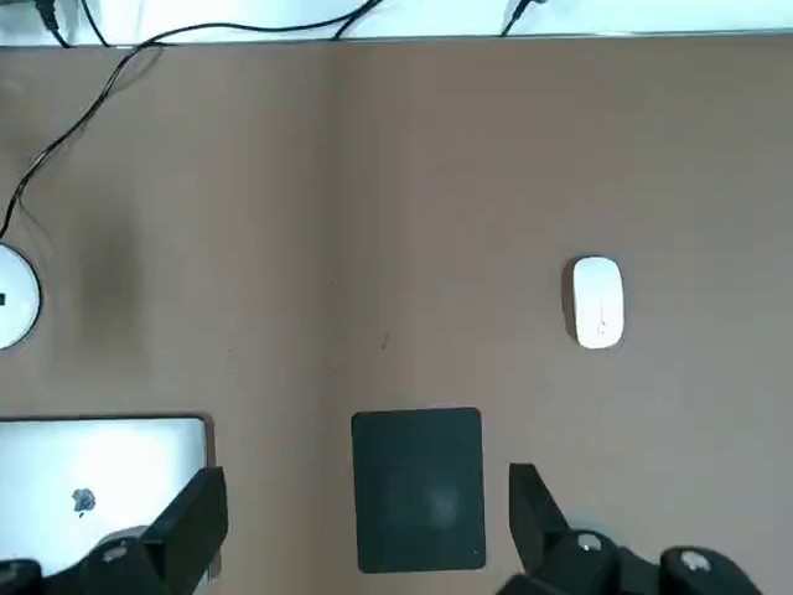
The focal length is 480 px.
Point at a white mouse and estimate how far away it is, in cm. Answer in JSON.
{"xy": [599, 300], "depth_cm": 58.4}
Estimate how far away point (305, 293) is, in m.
0.604
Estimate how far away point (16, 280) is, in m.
0.593
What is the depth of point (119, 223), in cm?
60.4
